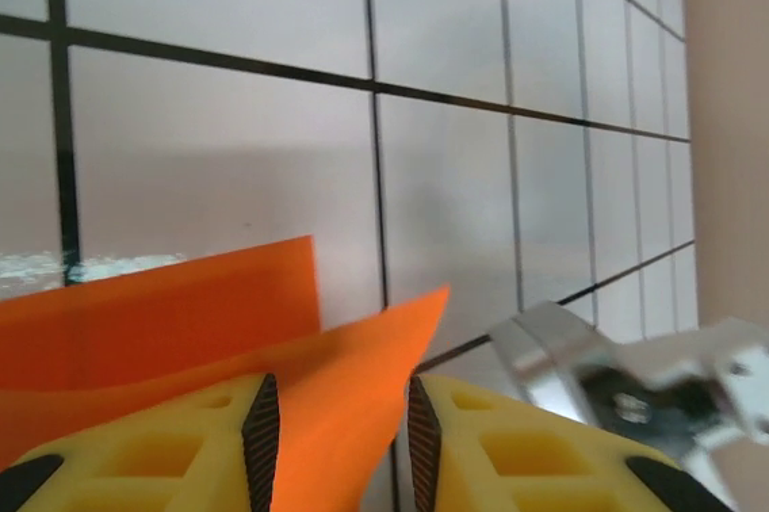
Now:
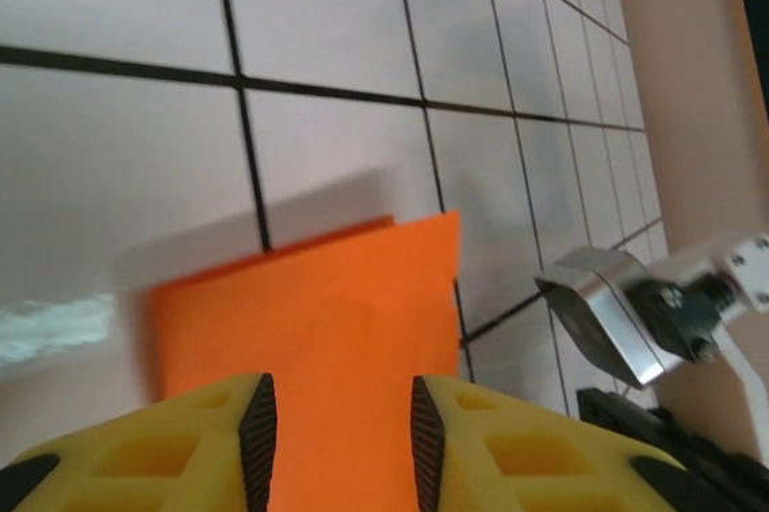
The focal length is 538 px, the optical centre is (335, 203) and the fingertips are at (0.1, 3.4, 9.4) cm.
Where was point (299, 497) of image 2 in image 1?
out of view
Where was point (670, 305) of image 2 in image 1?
[625, 419]
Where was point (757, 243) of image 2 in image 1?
[767, 351]
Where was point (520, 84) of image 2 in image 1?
[526, 77]
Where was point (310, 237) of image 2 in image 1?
[160, 264]
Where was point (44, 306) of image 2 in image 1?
out of view
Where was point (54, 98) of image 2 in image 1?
out of view
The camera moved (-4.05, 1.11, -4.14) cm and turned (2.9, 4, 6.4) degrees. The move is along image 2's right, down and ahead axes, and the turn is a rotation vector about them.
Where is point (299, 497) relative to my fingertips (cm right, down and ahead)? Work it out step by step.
In image 1: out of view, so can't triangulate
Estimated depth ≈ 14.2 cm
Right of the camera = (x - centre x) * depth / focal length = (299 - 335) * 14.2 / 538 = -1.0 cm
Down from the camera = (y - centre y) * depth / focal length = (497 - 203) * 14.2 / 538 = 7.8 cm
Offset = (right, down, depth) - fingertips = (-1.0, 7.8, 14.2) - (0.1, 3.4, 9.4) = (-1.1, 4.4, 4.8) cm
Would closing now pinch that exact spot? no
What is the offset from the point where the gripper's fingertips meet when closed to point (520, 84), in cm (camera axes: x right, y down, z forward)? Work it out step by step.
In image 1: (526, 77)
Lens distortion: small
Without the rotation = (526, 77) rotated by (-2.9, -4, -6.4) degrees = (470, 90)
Parallax in x = 470 - 520 = -50 px
Pixels from centre = 470 - 335 = 135 px
Depth = (focal length * move right - pixels from centre * move ahead) / parallax = (538 * (-4.05) - 135 * (-4.14)) / (-50) = (-2178.9 - (-558.9)) / (-50) = -1620 / (-50) = 32.4 cm
Right of the camera = (x - centre x) * depth / focal length = (520 - 335) * 32.4 / 538 = 11.1 cm
Down from the camera = (y - centre y) * depth / focal length = (84 - 203) * 32.4 / 538 = -7.2 cm
Offset = (right, down, depth) - fingertips = (11.1, -7.2, 32.4) - (0.1, 3.4, 9.4) = (11.0, -10.6, 23.0) cm
Would closing now pinch that exact spot? no
